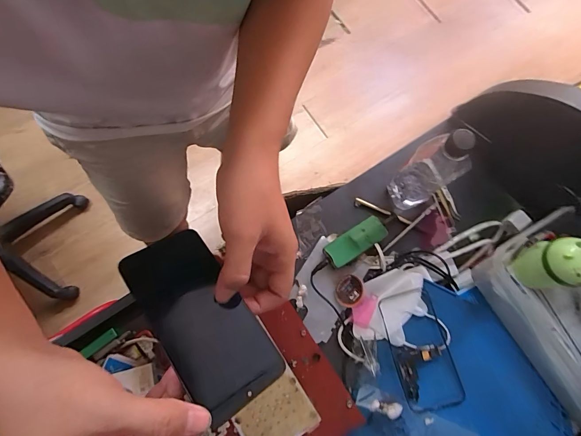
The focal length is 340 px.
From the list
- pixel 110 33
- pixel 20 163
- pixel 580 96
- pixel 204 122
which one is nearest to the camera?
pixel 110 33

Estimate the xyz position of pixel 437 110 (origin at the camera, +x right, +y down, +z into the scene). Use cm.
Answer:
(67.4, -49.3, 154.5)

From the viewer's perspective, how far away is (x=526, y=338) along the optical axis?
439 millimetres

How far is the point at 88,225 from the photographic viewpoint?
1.367 m

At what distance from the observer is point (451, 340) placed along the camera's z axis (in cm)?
45.3

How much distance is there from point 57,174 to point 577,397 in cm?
171.9

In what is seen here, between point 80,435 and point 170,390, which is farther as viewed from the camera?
point 170,390

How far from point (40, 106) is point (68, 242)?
3.752ft

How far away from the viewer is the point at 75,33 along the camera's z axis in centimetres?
28.0

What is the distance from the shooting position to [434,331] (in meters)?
0.462

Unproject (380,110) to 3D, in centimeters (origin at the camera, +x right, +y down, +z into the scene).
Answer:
(42.5, -50.9, 159.5)

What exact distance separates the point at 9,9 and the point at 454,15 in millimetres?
1886

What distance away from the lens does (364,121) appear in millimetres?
1592

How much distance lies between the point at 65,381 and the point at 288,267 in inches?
6.99

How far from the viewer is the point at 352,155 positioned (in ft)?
5.134

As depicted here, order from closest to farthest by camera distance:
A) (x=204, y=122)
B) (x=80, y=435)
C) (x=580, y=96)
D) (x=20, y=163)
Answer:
(x=80, y=435) → (x=580, y=96) → (x=204, y=122) → (x=20, y=163)

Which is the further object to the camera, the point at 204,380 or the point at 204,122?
the point at 204,122

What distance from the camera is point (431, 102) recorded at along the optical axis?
5.094ft

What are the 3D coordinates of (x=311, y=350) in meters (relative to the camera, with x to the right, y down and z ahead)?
(0.027, 0.170, 0.432)

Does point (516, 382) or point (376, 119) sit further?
point (376, 119)

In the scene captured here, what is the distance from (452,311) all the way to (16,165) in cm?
158.2

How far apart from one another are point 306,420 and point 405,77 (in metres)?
1.609

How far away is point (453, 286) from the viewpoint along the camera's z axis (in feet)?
1.625
